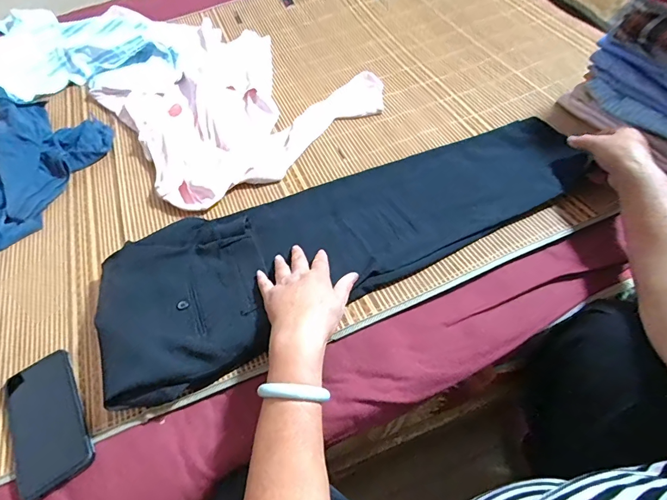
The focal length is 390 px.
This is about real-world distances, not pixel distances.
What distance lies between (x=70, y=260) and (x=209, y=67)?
1.725ft

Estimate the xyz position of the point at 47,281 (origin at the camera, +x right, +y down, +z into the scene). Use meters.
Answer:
(-0.428, 0.048, 0.566)

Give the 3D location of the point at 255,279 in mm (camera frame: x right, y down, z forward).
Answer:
(-109, 40, 533)

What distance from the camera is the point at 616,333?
1.486 ft

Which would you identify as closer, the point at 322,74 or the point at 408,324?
the point at 408,324

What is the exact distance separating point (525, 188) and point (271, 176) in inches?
15.85

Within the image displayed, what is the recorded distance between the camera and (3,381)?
47.3cm

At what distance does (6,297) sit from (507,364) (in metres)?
0.730

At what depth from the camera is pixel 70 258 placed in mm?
588

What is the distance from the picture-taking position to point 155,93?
80.8 cm

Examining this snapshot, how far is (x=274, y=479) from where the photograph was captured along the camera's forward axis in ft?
1.125

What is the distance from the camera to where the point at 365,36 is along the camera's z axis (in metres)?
0.936

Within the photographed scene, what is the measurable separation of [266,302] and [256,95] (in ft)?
1.626

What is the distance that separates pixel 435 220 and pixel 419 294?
132 mm

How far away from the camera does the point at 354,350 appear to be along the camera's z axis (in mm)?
488

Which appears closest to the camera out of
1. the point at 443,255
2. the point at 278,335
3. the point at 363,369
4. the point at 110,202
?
the point at 278,335

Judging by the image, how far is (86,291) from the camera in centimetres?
55.6

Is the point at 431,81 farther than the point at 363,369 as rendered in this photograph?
Yes

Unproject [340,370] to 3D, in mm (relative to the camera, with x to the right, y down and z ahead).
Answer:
(8, 148, 477)

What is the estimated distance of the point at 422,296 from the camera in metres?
0.510

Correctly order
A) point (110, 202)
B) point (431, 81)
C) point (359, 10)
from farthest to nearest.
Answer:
point (359, 10), point (431, 81), point (110, 202)

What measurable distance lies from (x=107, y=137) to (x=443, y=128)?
635 mm

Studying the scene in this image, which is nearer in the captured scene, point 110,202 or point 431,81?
point 110,202
